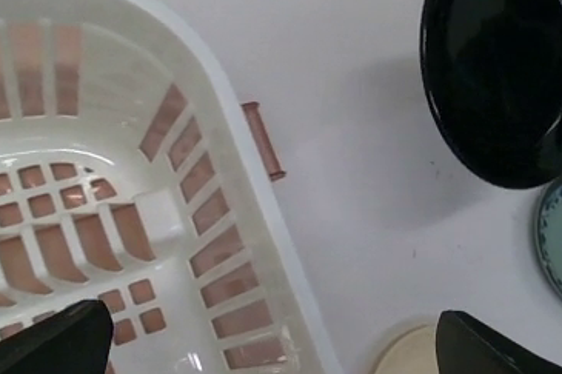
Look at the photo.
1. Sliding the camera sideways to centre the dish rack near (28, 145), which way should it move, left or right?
Left
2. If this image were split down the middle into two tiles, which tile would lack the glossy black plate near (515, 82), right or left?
Left
